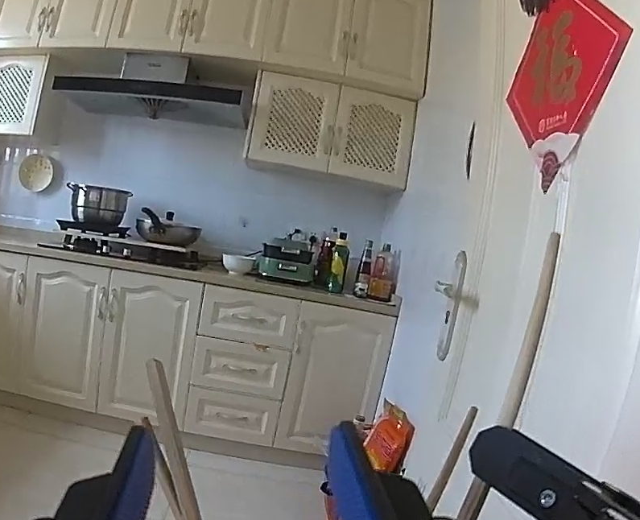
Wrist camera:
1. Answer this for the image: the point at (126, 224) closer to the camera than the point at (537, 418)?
no
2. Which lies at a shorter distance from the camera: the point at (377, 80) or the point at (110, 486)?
the point at (110, 486)
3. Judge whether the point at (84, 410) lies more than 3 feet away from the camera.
yes
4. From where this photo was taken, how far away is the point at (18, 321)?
6.4 feet
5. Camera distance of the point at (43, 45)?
6.7 feet
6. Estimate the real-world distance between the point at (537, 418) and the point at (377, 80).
6.1 feet
